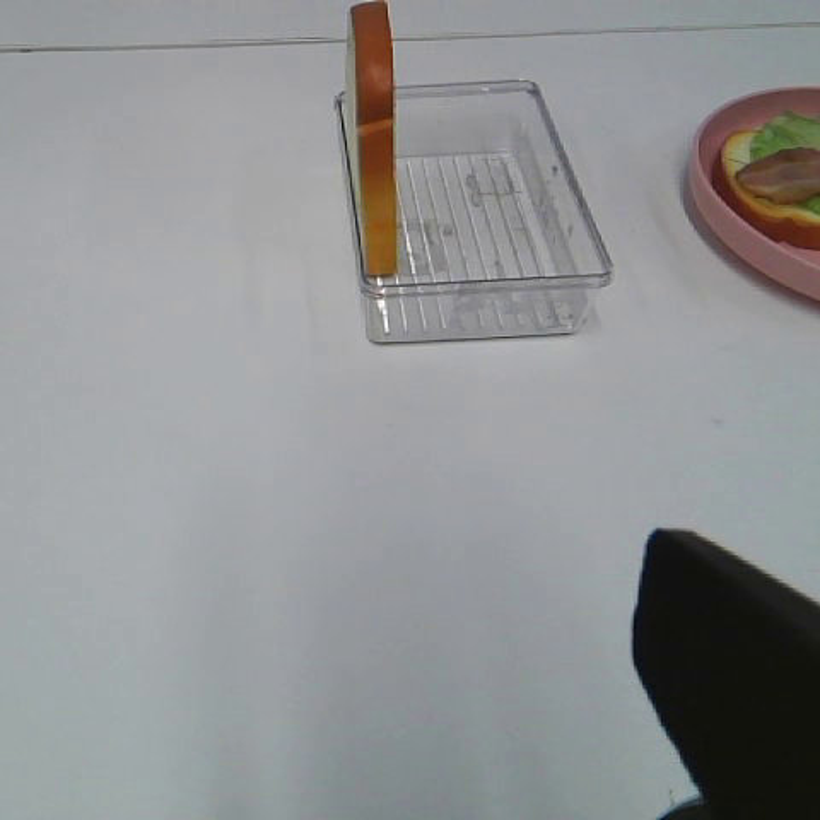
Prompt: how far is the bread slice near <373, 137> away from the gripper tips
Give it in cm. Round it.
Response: ~36 centimeters

